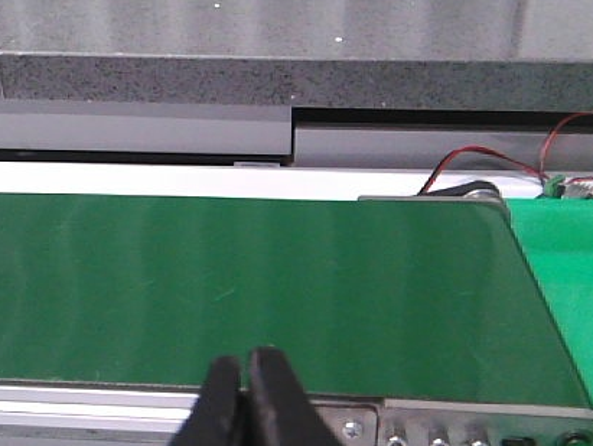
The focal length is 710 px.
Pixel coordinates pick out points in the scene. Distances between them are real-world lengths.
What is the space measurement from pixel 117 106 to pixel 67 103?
4.2 centimetres

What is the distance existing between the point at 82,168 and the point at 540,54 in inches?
14.31

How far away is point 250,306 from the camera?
30.6 centimetres

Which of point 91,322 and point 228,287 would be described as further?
point 228,287

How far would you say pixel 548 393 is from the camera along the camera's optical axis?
0.873ft

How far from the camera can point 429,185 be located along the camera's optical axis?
0.513 m

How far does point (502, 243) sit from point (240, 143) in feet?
0.936

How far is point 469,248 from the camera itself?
1.147 ft

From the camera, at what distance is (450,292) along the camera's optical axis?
0.319m

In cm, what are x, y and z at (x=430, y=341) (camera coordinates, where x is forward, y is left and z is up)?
(29.0, -5.3, -4.7)

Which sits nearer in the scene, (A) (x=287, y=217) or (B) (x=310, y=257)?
(B) (x=310, y=257)

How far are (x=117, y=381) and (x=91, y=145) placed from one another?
0.364 meters

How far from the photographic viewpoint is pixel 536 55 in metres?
0.535

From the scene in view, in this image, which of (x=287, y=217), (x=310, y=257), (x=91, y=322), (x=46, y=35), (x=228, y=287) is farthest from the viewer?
(x=46, y=35)

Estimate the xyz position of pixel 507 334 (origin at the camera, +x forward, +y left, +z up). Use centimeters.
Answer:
(29.5, -8.4, -4.5)

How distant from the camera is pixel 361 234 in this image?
359 mm

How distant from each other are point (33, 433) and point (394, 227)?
196 millimetres

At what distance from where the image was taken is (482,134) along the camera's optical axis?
57.4 centimetres

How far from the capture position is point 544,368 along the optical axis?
27.7 cm

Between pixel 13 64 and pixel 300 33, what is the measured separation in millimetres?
229

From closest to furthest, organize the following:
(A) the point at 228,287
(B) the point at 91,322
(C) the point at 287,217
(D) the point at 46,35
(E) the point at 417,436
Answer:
(E) the point at 417,436 < (B) the point at 91,322 < (A) the point at 228,287 < (C) the point at 287,217 < (D) the point at 46,35

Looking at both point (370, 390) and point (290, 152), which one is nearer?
point (370, 390)

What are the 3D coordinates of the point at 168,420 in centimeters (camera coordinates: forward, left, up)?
(26.4, 4.8, -7.4)
